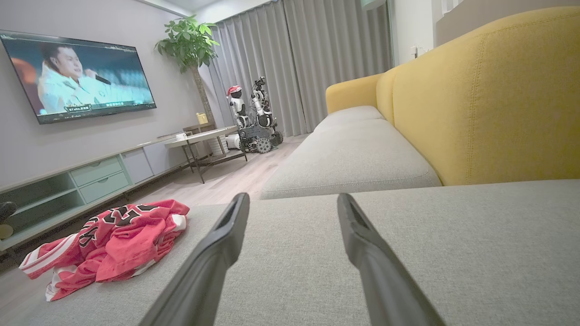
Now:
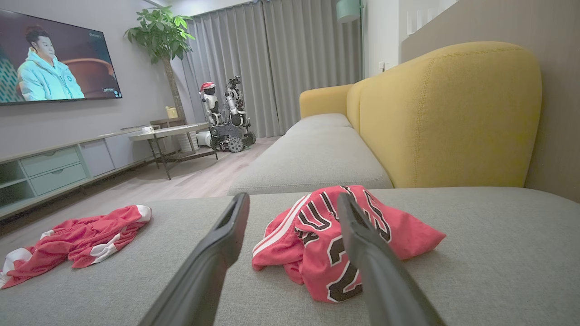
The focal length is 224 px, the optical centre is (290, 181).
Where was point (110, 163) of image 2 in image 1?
[149, 170]
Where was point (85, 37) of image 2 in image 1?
[120, 53]
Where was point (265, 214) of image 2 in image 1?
[303, 221]
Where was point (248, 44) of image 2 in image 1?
[271, 44]
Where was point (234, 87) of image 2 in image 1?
[259, 88]
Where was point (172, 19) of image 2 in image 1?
[197, 27]
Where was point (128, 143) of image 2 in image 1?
[164, 150]
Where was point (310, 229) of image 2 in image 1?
hidden
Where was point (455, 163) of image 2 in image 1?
[518, 153]
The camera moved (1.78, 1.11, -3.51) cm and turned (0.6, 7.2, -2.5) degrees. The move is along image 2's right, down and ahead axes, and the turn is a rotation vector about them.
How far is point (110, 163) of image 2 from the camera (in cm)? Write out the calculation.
In image 1: (149, 170)
Lens distortion: small
With the camera's turn undone = (149, 170) rotated by (-0.6, -7.2, 2.5) degrees = (107, 164)
Shift in x = 107 − 110 = -3 px, too small to triangulate
Estimated depth ≈ 214.1 cm
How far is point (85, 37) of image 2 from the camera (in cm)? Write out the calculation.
In image 1: (120, 53)
Lens distortion: too large to triangulate
Estimated depth ≈ 216.1 cm
